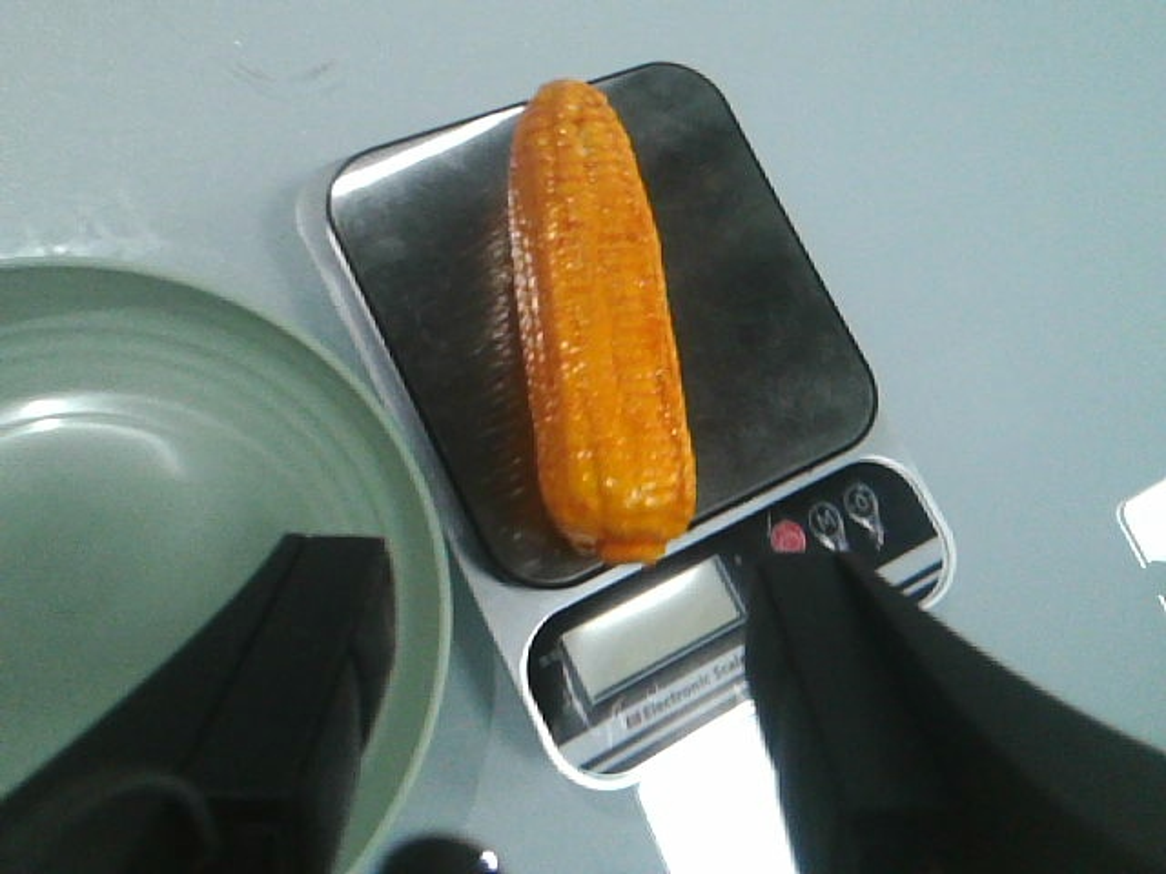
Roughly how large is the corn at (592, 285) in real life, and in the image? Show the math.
Real span ≈ 13.1 cm
Edge pixels: (566, 80), (628, 560)
Apparent span = √((628 - 566)² + (560 - 80)²) = 484 px
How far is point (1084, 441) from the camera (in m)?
0.34
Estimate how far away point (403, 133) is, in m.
0.31
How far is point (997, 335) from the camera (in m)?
0.35
